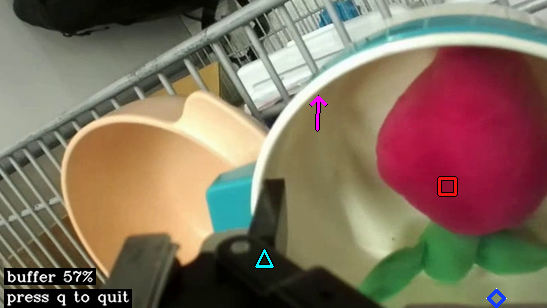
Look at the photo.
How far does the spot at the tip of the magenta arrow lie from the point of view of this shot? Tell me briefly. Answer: Maybe 160 mm.
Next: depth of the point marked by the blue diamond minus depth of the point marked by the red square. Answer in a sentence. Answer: The point marked by the blue diamond is farther by 35 mm.
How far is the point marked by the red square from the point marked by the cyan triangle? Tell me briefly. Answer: Looks like 76 mm.
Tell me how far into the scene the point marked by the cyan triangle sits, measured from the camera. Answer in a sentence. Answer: I'd say 109 mm.
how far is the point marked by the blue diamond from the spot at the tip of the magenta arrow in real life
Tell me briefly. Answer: Roughly 111 mm.
